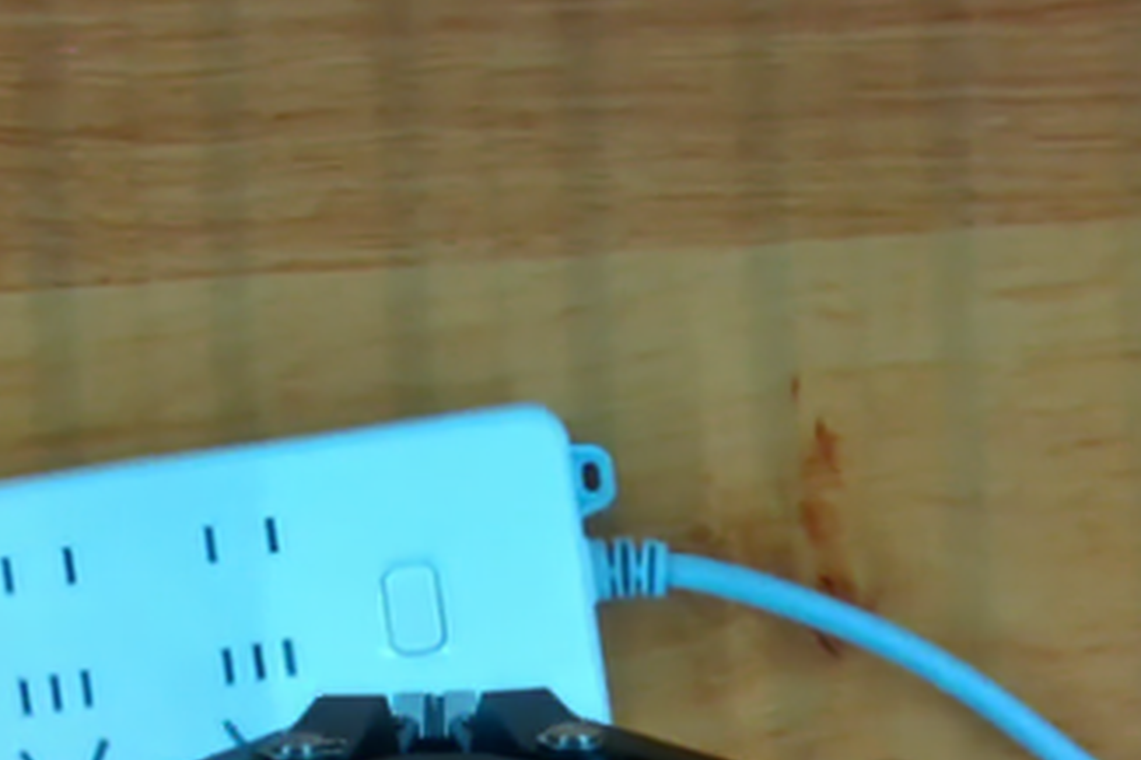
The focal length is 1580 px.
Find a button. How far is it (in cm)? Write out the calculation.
Pixel: (414, 586)
Opposite edges: (409, 569), (420, 652)
Span in pixels = sqrt((420 - 409)^2 + (652 - 569)^2) = 84 px
Real span ≈ 1.7 cm
Depth = focal length * real span / span in pixels = 1580 * 1.7 / 84 = 32.0 cm
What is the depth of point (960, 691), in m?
0.340
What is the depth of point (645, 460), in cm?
35.0
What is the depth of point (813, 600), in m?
0.336
